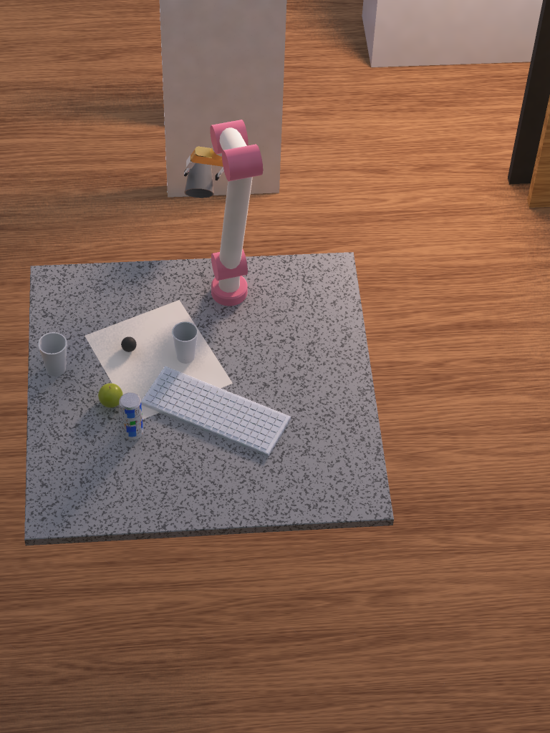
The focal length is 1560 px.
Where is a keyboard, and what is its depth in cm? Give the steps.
Position in the image: (215, 411)
Endpoints: (152, 385), (279, 436)
Size in the image = sqrt((279 - 152)^2 + (436 - 385)^2) = 137 px
Real size ≈ 35.7 cm
Distance from the camera = focal length * real size / size in the image = 1560 * 35.7 / 137 = 406.5 cm
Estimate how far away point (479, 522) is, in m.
4.699
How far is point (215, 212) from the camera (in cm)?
547.1
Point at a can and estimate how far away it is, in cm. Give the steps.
Position in the image: (131, 416)
Endpoints: (120, 417), (141, 415)
Size in the image = sqrt((141 - 120)^2 + (417 - 415)^2) = 21 px
Real size ≈ 5.2 cm
Distance from the camera = focal length * real size / size in the image = 1560 * 5.2 / 21 = 386.3 cm
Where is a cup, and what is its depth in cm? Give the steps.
Position in the image: (200, 182)
Endpoints: (187, 180), (212, 180)
Size in the image = 212 - 187 = 25 px
Real size ≈ 6.8 cm
Distance from the camera = focal length * real size / size in the image = 1560 * 6.8 / 25 = 424.3 cm
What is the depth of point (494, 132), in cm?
576.0
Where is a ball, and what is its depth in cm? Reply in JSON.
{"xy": [128, 344], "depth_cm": 400.8}
